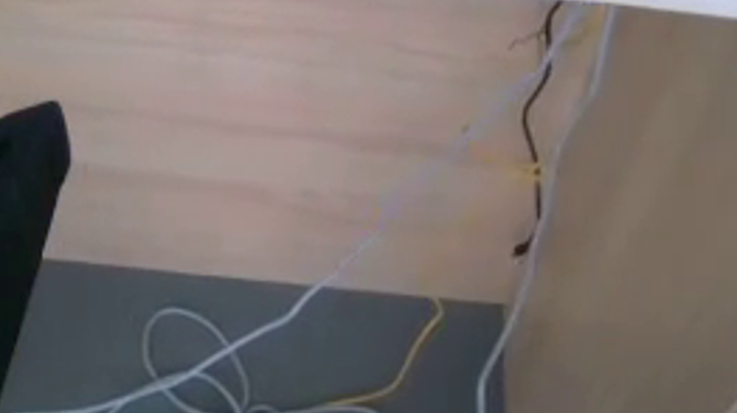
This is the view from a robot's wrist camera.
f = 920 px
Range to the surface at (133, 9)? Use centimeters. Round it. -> 96 centimeters
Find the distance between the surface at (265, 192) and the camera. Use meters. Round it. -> 1.18 meters
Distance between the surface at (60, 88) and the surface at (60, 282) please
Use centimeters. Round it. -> 36 centimeters
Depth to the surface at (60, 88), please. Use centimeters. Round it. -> 106 centimeters
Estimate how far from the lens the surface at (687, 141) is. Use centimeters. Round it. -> 71 centimeters
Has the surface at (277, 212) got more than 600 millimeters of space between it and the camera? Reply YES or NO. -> YES
